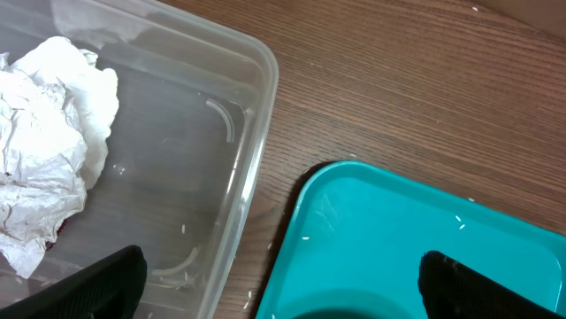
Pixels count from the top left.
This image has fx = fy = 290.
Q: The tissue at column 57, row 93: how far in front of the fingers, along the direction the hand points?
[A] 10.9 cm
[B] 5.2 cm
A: [A] 10.9 cm
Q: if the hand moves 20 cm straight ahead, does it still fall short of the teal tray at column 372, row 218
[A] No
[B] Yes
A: [A] No
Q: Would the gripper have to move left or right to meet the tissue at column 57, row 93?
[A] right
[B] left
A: [B] left
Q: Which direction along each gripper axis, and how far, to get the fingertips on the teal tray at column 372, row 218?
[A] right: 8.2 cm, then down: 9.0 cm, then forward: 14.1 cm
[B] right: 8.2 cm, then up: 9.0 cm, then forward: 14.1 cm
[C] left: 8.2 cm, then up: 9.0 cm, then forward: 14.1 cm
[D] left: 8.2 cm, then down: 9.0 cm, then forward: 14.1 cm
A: [A] right: 8.2 cm, then down: 9.0 cm, then forward: 14.1 cm
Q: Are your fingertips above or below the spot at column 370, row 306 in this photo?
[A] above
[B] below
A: [A] above
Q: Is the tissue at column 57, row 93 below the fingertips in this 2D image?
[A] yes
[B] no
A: [B] no
